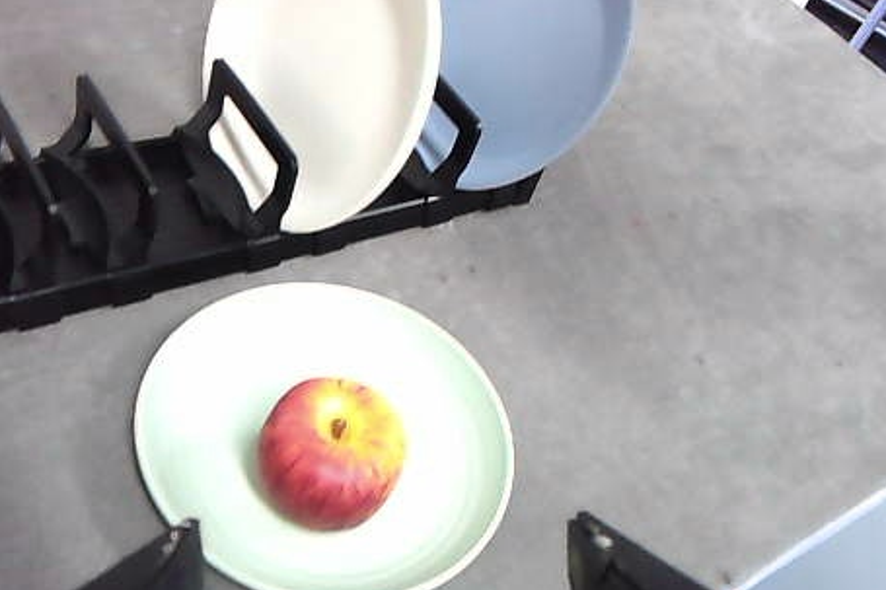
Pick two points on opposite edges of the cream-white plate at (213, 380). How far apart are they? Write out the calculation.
Physical span ≈ 19.9 cm
Opposite edges: (141, 384), (505, 505)
Span in the image = sqrt((505 - 141)^2 + (505 - 384)^2) = 384 px
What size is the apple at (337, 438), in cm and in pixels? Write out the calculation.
Physical span ≈ 7.2 cm
Opposite edges: (296, 521), (364, 385)
Span in the image = sqrt((364 - 296)^2 + (521 - 385)^2) = 152 px
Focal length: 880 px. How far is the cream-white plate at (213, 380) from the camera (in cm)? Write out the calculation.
Distance from the camera = focal length * physical span / span in the image = 880 * 19.9 / 384 = 45.6 cm
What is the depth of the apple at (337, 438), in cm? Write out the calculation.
Distance from the camera = focal length * physical span / span in the image = 880 * 7.2 / 152 = 41.7 cm
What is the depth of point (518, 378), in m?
0.55
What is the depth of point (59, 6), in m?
0.68
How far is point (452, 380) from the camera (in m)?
0.51
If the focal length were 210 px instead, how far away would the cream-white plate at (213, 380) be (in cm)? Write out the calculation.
Distance from the camera = focal length * physical span / span in the image = 210 * 19.9 / 384 = 10.9 cm
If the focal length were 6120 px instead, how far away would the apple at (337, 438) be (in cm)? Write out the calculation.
Distance from the camera = focal length * physical span / span in the image = 6120 * 7.2 / 152 = 289.9 cm
